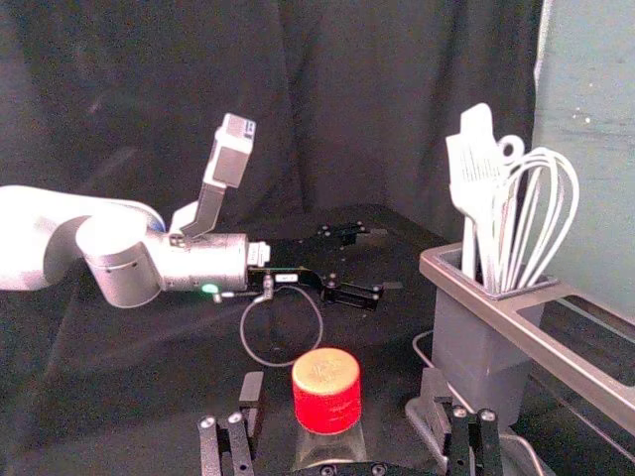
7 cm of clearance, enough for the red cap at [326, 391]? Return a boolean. True
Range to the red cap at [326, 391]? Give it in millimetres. 154
